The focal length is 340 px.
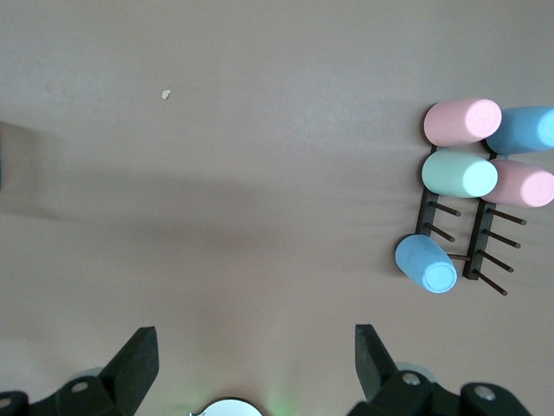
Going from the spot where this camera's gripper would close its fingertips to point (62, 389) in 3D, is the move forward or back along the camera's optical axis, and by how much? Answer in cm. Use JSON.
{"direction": "back", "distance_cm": 6.0}

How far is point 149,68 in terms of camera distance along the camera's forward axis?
573 mm

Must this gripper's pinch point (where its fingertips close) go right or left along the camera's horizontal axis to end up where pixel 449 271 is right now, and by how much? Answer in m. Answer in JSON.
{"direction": "right", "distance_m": 0.266}

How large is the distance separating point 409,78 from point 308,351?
0.549 meters

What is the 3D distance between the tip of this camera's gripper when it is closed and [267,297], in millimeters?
509

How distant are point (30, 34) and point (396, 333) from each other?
861 mm

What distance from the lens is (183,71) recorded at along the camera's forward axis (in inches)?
22.63

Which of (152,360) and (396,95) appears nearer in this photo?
(152,360)

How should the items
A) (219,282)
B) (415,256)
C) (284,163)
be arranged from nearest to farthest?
(415,256) → (284,163) → (219,282)

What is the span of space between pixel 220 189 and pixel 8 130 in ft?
1.295

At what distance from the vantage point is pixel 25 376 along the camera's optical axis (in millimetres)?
703

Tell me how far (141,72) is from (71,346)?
564 millimetres

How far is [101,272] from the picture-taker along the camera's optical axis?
0.654 meters

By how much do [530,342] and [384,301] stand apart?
31.0cm

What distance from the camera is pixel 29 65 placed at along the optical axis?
0.574 m

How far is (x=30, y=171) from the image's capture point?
2.014 feet

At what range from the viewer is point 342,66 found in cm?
56.6

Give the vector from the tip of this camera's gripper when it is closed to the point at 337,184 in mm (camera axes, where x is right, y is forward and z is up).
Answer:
(117, 449, 106)

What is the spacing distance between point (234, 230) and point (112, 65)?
0.356 m

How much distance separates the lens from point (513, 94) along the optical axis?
57.0 centimetres

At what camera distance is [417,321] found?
664 millimetres

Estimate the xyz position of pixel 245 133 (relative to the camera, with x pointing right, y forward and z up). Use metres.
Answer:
(-0.060, 0.597, 0.136)

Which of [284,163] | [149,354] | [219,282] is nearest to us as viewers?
[149,354]

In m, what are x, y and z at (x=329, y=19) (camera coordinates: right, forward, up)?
(0.083, 0.550, 0.314)

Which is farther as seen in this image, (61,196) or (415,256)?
(61,196)

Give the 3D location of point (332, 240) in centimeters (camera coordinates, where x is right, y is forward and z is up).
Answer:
(10.1, 63.4, -5.9)

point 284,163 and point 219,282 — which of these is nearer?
point 284,163
